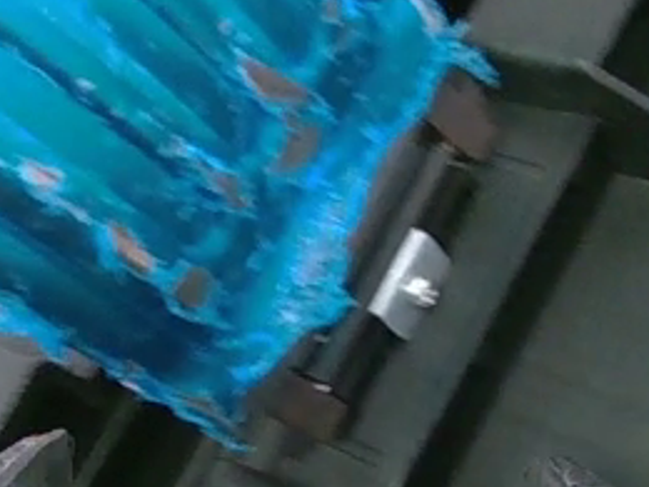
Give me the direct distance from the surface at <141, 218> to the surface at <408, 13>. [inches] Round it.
2 inches

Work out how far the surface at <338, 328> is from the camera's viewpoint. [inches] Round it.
6 inches

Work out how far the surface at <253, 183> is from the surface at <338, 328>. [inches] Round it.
1 inch

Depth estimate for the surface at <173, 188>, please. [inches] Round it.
5 inches

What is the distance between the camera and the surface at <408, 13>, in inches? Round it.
5 inches

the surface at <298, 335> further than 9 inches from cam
no

